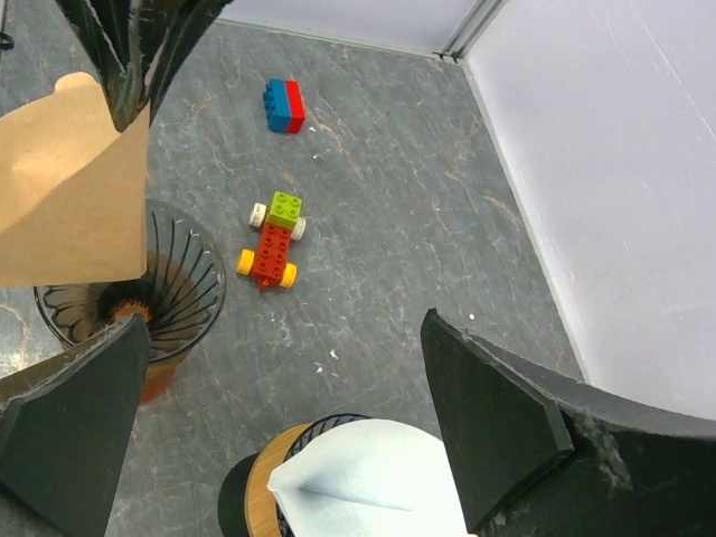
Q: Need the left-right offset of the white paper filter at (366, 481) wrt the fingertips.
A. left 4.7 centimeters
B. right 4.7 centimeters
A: B
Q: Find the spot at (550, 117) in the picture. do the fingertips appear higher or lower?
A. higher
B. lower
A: B
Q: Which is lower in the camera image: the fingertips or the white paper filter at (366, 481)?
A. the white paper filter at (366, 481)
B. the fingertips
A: A
